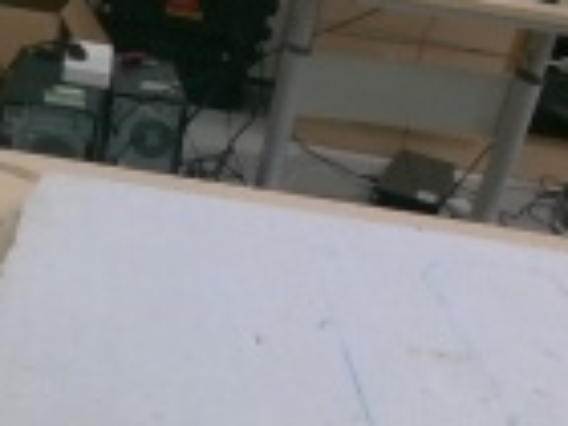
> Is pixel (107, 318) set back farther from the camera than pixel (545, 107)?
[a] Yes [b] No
b
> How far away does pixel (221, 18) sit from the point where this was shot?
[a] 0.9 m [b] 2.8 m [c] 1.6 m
b
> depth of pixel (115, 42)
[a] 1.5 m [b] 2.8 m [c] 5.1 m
b
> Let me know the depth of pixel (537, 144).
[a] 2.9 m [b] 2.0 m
a
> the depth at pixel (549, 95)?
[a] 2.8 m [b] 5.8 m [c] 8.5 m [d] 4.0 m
a
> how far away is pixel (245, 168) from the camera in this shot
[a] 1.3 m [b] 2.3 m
b
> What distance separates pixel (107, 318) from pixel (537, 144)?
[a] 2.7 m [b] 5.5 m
a
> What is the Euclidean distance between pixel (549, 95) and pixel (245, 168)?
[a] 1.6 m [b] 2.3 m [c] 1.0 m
c
